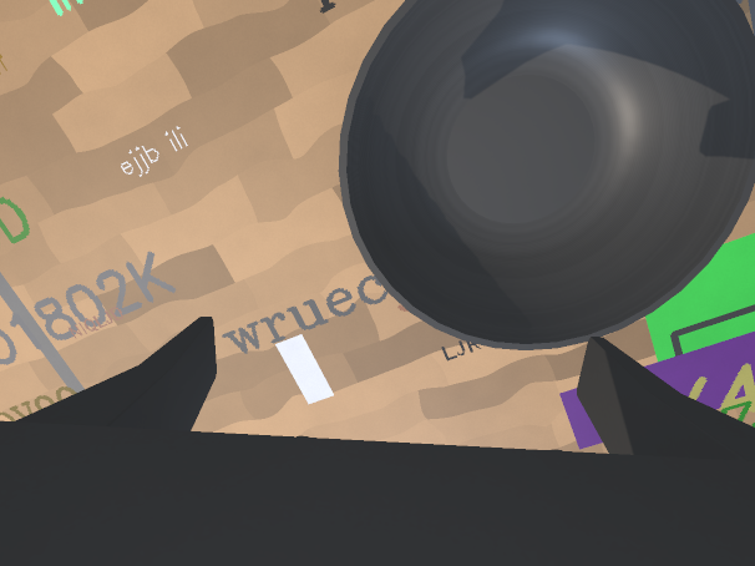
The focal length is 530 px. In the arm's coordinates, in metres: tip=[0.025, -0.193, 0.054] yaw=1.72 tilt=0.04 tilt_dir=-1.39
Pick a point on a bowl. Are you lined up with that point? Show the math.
Bowl: pixel (547, 160)
Spot straight below the gripper: (397, 245)
Gap right in the picture ≈ 0.063 m
Gap up in the picture ≈ 0.035 m
Picture right, in the arm's axes = (cos(yaw), sin(yaw)) = (cos(1.72), sin(1.72)) = (-0.149, 0.989)
Picture up, in the arm's axes = (-sin(yaw), cos(yaw)) = (-0.989, -0.149)
Move = gap right · picture right + gap up · picture up = 0.063 · (-0.149, 0.989) + 0.035 · (-0.989, -0.149) = (-0.044, 0.057) m
New position = tip + move = (0.025, -0.193) + (-0.044, 0.057) = (-0.019, -0.136) m
Distance to move = √((-0.044)² + 0.057²) = 0.072 m
Lined up (within 0.02 m)? 0.072 ≥ 0.02, so no
